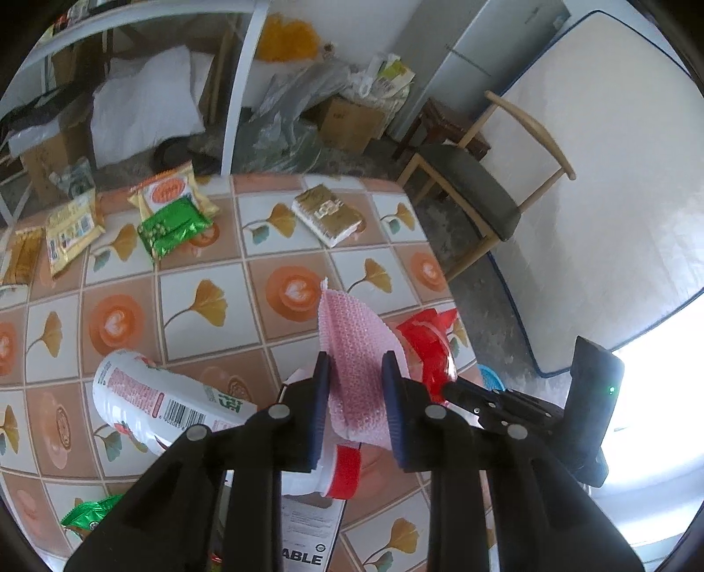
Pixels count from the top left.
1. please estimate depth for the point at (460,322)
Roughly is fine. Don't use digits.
Thirty-seven centimetres.
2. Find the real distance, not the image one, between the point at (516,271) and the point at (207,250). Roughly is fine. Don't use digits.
One hundred thirty-eight centimetres.
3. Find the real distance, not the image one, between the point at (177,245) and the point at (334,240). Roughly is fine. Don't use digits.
Eighteen centimetres.
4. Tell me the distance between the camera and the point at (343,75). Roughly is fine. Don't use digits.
Eighty-nine centimetres.
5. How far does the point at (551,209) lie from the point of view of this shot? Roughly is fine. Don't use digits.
Ninety-eight centimetres.
